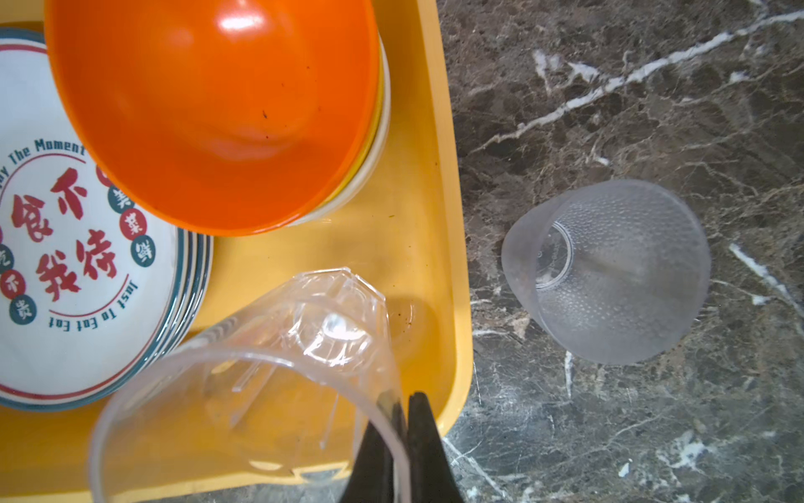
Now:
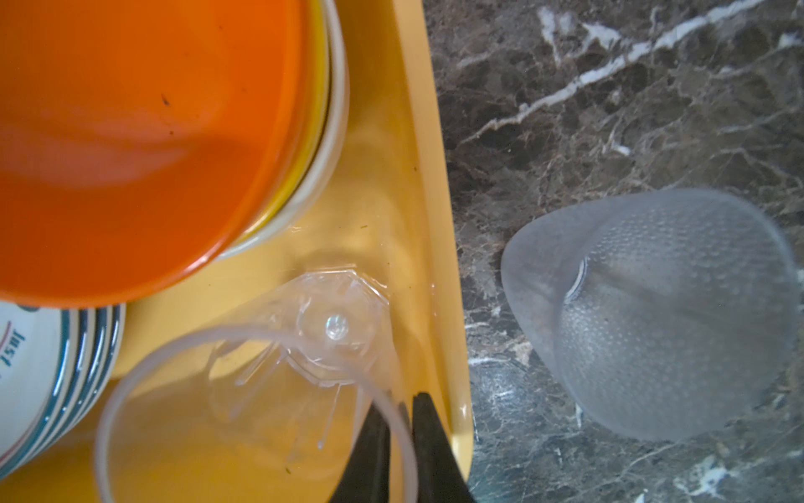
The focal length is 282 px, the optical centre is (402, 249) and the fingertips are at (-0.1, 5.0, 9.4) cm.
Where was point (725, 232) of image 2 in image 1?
[660, 214]
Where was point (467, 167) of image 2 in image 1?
[475, 172]
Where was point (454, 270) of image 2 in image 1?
[463, 253]
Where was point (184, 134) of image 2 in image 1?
[275, 137]
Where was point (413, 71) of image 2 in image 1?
[437, 99]
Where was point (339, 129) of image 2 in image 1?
[382, 142]
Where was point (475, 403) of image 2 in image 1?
[479, 369]
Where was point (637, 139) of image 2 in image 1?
[614, 153]
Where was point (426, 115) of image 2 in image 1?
[445, 130]
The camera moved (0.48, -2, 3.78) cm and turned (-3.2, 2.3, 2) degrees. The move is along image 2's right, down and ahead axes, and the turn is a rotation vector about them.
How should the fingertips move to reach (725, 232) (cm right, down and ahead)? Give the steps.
Same point in image 1: (660, 214)
Lens distortion: small
With the camera's turn undone = (660, 214) rotated by (3.2, -2.3, -2) degrees = (641, 191)
Parallax in x = 641 − 725 = -84 px
Pixels from centre = 641 − 402 = 239 px
Depth = (focal length × move right − pixels from centre × move ahead) ÷ parallax = (282 × 0.48 − 239 × 3.78) ÷ (-84) = (135.36 − 903.42) ÷ (-84) = -768.06 ÷ (-84) = 9.1 cm
Right of the camera = (x − centre x) × depth ÷ focal length = (725 − 402) × 9.1 ÷ 282 = 10.4 cm
Down from the camera = (y − centre y) × depth ÷ focal length = (232 − 249) × 9.1 ÷ 282 = -0.5 cm
From the fingertips = (right, down, depth) − fingertips = (10.4, -0.5, 9.1) − (-0.1, 5.0, 9.4) = (10.5, -5.5, -0.3) cm
Between the fingers? no
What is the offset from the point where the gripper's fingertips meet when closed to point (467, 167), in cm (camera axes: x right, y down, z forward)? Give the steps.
Same point in image 1: (475, 172)
Lens distortion: small
With the camera's turn undone = (475, 172) rotated by (3.2, -2.3, -2) degrees = (461, 153)
Parallax in y = 153 − 167 = -14 px
Pixels from centre = 153 − 249 = -96 px
Depth = (focal length × move down − pixels from centre × move ahead) ÷ parallax = (282 × (-2) − (-96) × 3.78) ÷ (-14) = (-564 − (-362.88)) ÷ (-14) = -201.12 ÷ (-14) = 14.4 cm
Right of the camera ≈ 3.4 cm
Down from the camera ≈ -3.9 cm
From the fingertips = (right, down, depth) − fingertips = (3.4, -3.9, 14.4) − (-0.1, 5.0, 9.4) = (3.5, -8.9, 5.0) cm
Between the fingers? no
